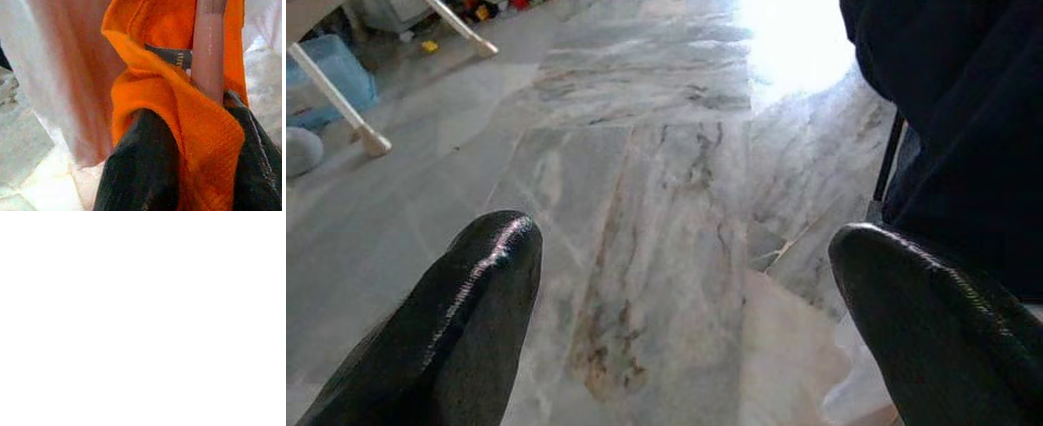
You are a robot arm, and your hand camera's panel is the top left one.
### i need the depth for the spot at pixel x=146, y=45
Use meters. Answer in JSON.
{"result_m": 0.093}

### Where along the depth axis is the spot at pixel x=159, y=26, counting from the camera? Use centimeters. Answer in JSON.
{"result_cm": 9.4}

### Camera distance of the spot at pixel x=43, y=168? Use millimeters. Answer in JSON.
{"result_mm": 757}

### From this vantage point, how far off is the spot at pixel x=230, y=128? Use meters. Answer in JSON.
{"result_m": 0.059}

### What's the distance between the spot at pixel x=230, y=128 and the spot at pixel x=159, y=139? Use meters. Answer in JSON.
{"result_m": 0.015}

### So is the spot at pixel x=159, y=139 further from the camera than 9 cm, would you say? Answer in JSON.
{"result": false}

